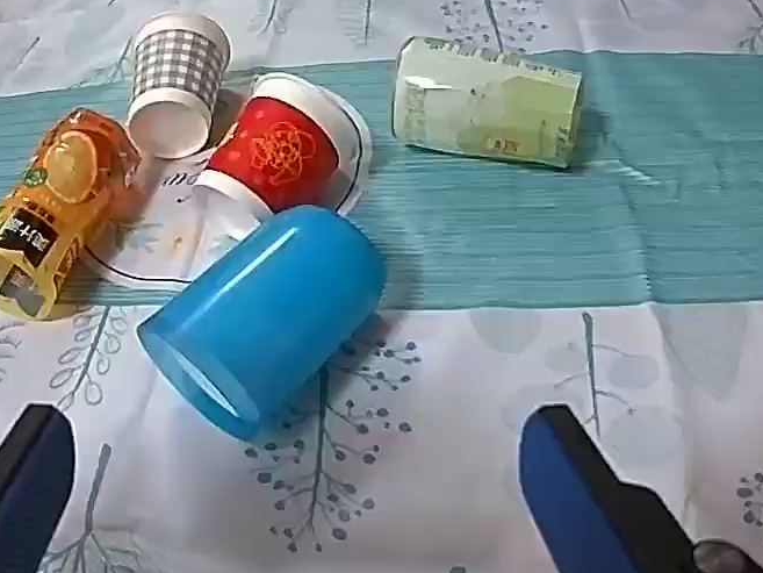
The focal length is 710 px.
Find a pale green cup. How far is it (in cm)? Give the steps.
Location: (487, 115)
Edges: (393, 88), (582, 122)
Apparent span = sqrt((582 - 393)**2 + (122 - 88)**2) = 192 px
Physical span ~ 10.6 cm
Depth = focal length * physical span / apparent span = 710 * 10.6 / 192 = 39.2 cm
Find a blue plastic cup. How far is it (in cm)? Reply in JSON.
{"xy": [266, 307], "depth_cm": 29.8}
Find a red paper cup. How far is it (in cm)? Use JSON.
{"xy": [278, 154], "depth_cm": 37.4}
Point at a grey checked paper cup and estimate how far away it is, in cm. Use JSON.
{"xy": [179, 78], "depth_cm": 44.4}
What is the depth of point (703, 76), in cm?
43.0
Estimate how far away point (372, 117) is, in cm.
46.2
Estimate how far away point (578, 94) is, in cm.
36.3
